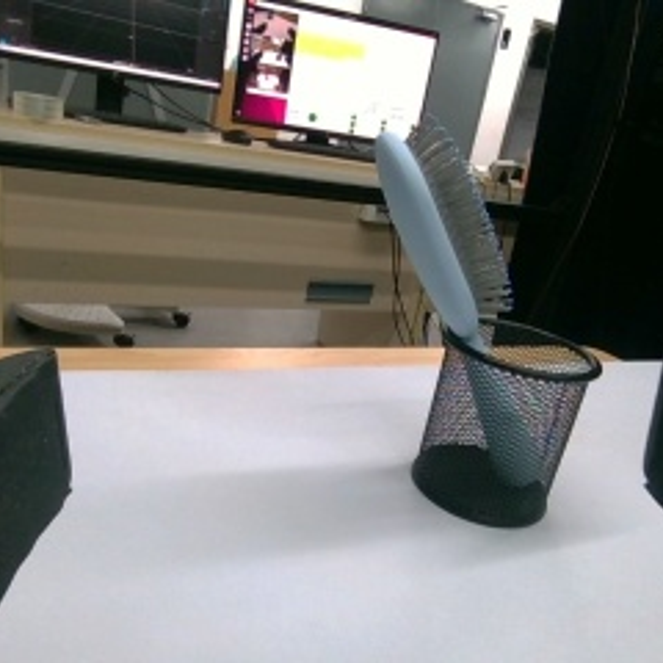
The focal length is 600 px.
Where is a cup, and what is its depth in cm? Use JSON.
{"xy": [501, 421], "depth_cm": 32.1}
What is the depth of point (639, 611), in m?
0.290
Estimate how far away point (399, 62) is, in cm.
184.8
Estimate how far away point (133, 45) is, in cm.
164.7
